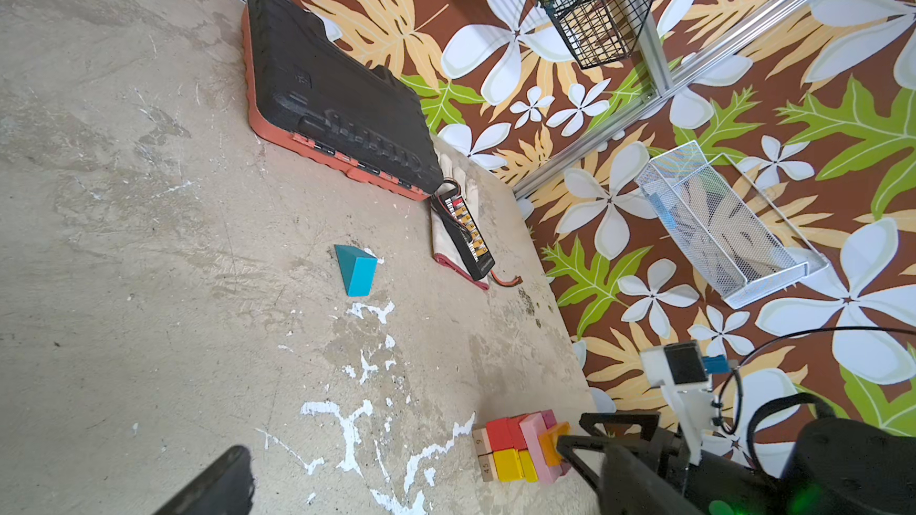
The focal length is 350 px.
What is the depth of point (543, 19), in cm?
61.3
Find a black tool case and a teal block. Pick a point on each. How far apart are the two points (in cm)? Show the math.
Black tool case: pixel (335, 111), depth: about 38.9 cm
Teal block: pixel (356, 262), depth: about 36.1 cm
Gap in the image plane: about 15.9 cm
Depth gap = 38.9 - 36.1 = 2.8 cm
Total distance = sqrt(gap in the image plane^2 + depth gap^2) = sqrt(15.9^2 + 2.8^2) = 16.1 cm
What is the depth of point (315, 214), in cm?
38.4
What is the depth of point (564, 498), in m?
0.494
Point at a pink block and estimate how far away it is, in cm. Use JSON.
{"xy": [531, 426], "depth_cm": 37.8}
